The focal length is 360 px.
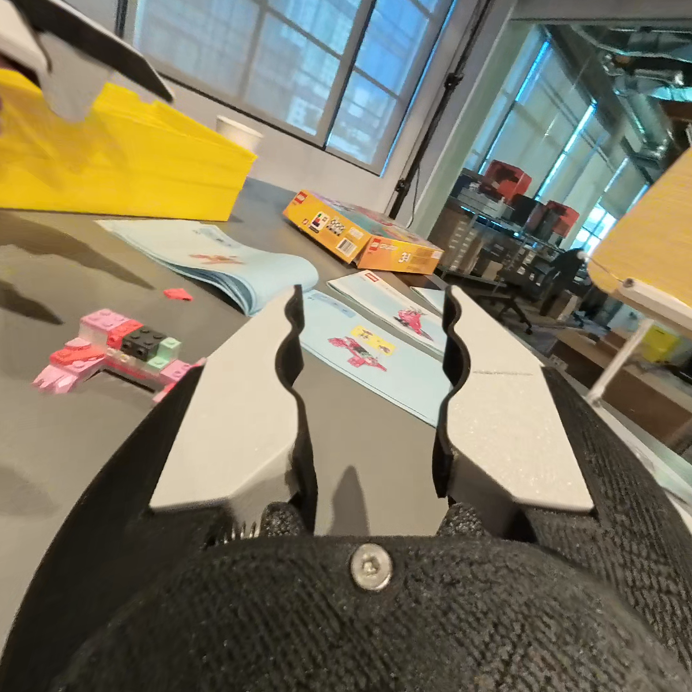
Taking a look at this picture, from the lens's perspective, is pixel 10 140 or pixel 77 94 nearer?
pixel 77 94

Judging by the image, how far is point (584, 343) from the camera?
269.4 centimetres

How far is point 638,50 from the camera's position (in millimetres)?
2705

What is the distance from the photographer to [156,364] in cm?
20.9

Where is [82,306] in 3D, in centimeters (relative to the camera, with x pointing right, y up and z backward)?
(-17.8, 3.0, -26.0)

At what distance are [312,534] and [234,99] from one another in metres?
3.242

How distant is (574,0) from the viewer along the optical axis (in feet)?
7.762

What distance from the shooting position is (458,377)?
0.100 meters

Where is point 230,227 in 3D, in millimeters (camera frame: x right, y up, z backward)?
(-159, 172, -508)

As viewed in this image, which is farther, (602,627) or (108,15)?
(108,15)

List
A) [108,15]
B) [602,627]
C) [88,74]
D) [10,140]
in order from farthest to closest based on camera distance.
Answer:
[108,15] → [10,140] → [88,74] → [602,627]

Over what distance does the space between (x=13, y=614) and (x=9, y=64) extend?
289 millimetres

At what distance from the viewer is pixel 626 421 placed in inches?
19.31

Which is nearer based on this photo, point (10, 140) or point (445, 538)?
point (445, 538)

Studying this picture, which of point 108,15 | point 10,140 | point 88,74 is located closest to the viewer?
point 88,74

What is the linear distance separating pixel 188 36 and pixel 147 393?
308.2 cm

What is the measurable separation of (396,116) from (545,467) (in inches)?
156.74

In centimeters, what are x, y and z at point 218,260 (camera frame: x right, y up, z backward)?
(-12.9, 9.1, -37.6)

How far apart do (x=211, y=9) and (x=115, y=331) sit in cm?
311.9

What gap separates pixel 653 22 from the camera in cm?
204.4

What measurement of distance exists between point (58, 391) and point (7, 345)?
0.046 m

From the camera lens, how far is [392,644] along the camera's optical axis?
46 millimetres

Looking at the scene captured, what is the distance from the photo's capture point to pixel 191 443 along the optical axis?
7.7 centimetres
